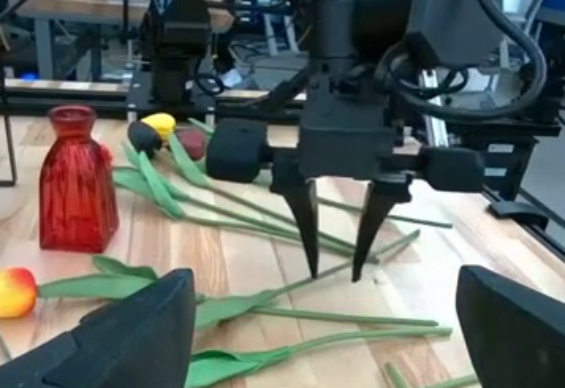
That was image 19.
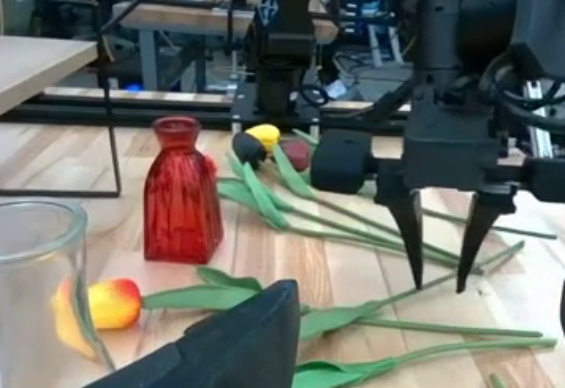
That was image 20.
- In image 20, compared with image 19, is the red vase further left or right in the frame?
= right
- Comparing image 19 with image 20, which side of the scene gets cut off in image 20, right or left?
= right
